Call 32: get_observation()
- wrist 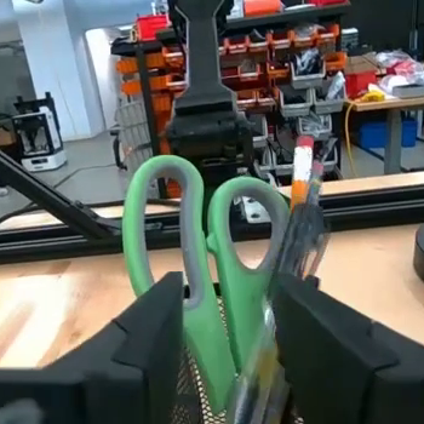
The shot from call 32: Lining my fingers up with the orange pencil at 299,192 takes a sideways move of 3.3 centimetres right.
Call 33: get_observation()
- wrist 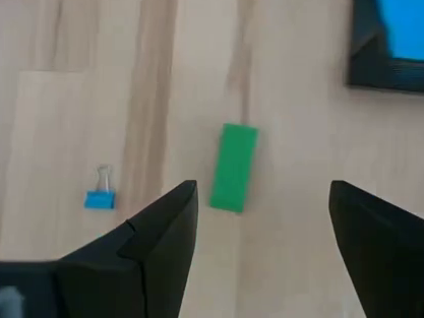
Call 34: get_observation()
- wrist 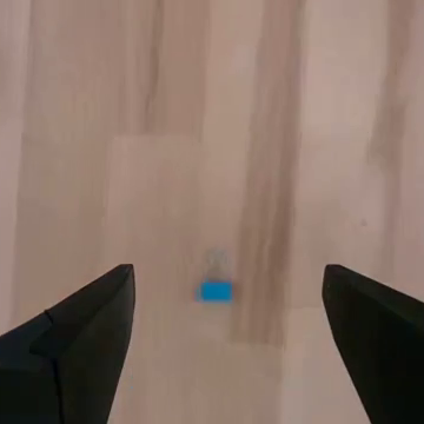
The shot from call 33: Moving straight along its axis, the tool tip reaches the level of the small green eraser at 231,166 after 7.1 centimetres.
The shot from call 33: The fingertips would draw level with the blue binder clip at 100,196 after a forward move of 7.0 centimetres.
